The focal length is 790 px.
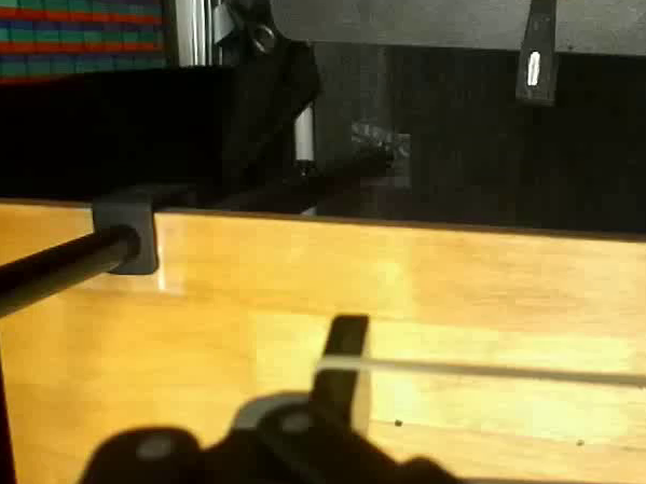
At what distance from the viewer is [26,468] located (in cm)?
71.1

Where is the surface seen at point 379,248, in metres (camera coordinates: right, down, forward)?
(0.040, 0.005, 0.563)

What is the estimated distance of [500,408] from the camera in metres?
0.558

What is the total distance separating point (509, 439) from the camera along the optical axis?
561 mm

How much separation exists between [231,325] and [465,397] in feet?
0.605

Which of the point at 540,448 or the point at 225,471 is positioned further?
the point at 540,448

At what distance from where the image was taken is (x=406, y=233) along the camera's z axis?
553 millimetres

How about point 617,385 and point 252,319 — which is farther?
point 252,319

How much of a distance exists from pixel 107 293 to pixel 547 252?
34.2cm

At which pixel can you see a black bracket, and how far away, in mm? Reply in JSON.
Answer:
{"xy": [125, 226], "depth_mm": 620}

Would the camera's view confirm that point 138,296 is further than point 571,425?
Yes

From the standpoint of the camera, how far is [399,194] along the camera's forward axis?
157.8 centimetres

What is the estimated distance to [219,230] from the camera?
601 mm

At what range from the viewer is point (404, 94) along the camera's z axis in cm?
151.8

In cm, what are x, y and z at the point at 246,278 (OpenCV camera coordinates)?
(-5.5, 2.7, 60.1)

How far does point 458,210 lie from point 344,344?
4.670ft

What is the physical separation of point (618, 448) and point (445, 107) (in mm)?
1043

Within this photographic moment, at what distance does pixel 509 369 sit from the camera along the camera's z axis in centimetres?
53.9
